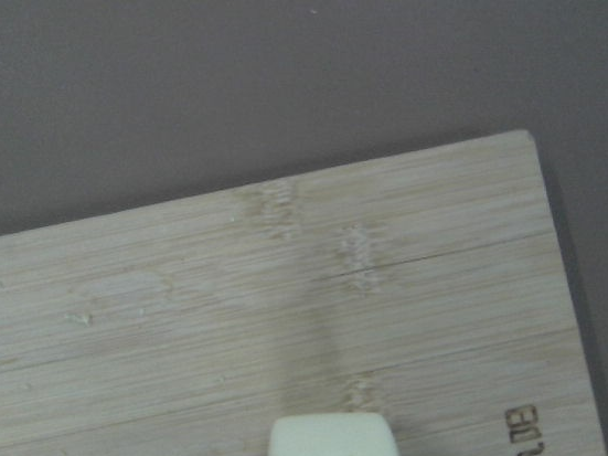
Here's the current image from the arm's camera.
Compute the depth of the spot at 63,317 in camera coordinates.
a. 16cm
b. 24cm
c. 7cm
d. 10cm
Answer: a
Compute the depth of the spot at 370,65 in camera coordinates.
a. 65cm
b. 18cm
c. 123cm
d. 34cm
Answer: b
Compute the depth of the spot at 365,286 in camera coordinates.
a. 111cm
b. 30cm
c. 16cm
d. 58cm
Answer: c
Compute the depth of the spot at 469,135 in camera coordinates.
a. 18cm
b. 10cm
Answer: a
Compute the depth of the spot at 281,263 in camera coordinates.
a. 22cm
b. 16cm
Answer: b
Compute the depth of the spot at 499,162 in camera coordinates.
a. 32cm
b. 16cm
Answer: b
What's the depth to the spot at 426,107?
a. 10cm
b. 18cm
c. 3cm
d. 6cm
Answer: b
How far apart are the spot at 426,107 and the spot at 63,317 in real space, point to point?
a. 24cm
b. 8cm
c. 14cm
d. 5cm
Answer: c
